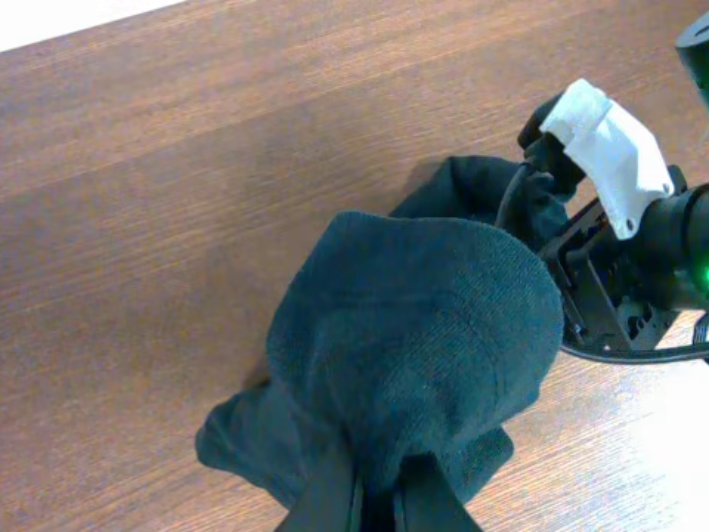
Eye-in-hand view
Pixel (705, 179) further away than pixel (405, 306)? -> yes
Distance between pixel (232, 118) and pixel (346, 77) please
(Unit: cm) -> 10.6 centimetres
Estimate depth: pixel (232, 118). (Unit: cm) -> 41.9 centimetres
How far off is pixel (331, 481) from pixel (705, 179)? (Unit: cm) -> 45.4 centimetres
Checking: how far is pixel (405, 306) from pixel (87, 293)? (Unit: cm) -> 35.1 centimetres
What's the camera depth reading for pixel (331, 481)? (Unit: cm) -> 6.6 centimetres
